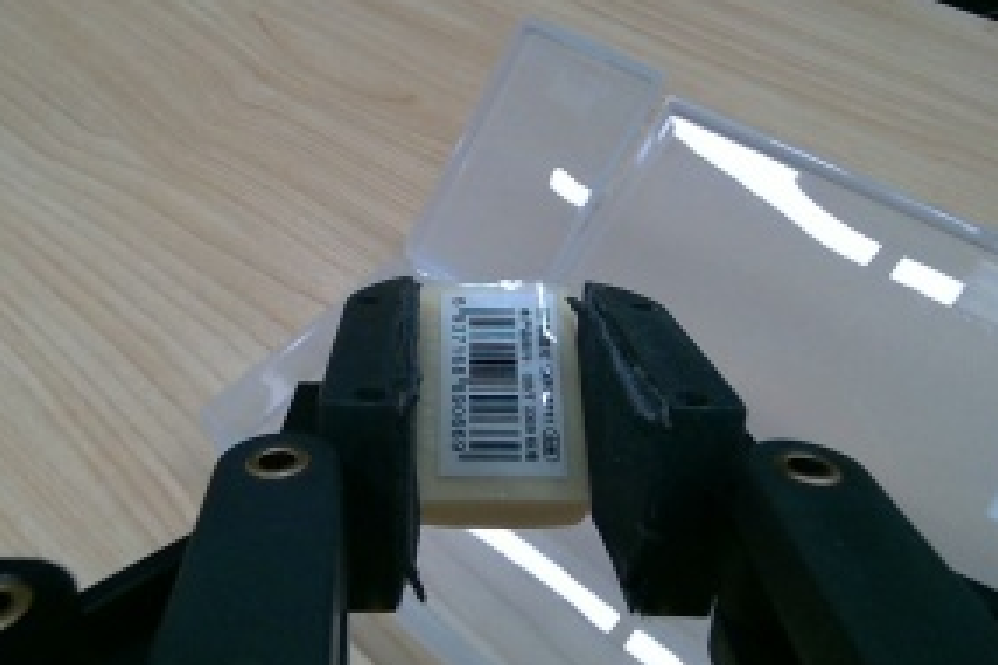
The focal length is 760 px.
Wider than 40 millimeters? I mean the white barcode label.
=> nope
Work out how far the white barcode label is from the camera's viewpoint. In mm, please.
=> 101 millimeters
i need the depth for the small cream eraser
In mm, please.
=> 94 millimeters
